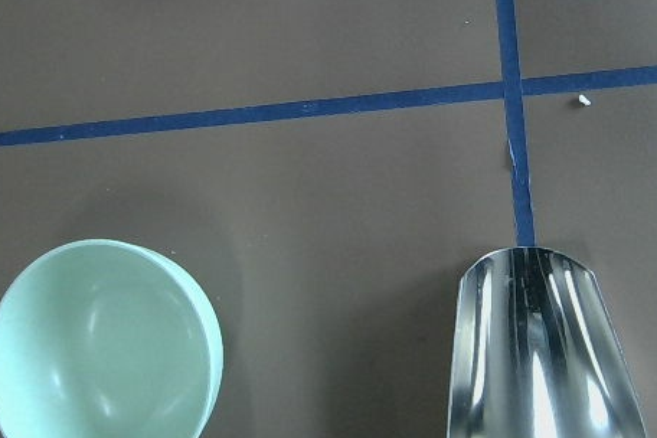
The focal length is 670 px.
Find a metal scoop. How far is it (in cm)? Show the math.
Location: (542, 404)
Endpoints: (453, 362), (624, 362)
Size in pixels = 624 - 453 = 171 px
True size ~ 8.8 cm
Distance = focal length * true size / size in pixels = 670 * 8.8 / 171 = 34.5 cm
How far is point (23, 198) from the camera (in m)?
0.435
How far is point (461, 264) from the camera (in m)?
0.380
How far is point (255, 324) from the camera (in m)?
0.400
